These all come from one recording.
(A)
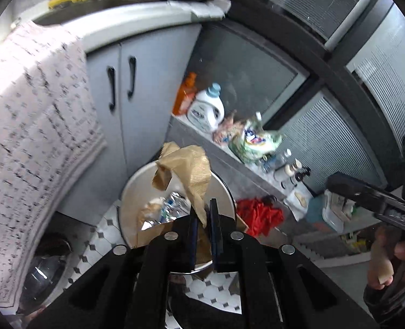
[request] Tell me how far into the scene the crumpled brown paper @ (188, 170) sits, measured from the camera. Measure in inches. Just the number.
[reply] 4.3
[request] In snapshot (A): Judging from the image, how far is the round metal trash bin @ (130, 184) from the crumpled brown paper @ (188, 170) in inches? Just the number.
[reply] 9.3
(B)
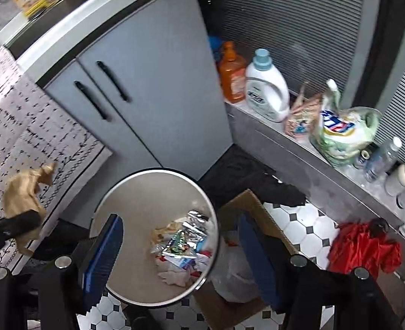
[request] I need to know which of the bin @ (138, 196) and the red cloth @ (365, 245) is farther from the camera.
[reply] red cloth
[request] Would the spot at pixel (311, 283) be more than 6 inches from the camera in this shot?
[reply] nope
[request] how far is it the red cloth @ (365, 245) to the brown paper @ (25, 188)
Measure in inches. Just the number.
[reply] 37.1
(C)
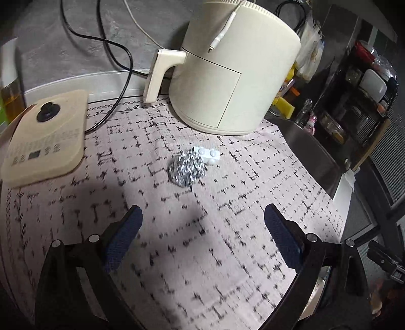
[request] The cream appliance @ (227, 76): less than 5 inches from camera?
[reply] nope
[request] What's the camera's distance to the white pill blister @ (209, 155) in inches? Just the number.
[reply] 9.2
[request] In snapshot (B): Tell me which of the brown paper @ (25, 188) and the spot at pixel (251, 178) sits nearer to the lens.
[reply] brown paper @ (25, 188)
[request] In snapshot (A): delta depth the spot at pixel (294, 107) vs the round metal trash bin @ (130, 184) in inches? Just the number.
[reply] 12.2
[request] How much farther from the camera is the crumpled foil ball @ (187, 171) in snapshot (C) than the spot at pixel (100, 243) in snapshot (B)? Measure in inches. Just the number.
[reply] 4.3
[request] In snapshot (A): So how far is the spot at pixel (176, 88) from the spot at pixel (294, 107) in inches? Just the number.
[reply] 20.3
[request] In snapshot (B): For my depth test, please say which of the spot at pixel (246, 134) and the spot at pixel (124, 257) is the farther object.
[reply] spot at pixel (246, 134)
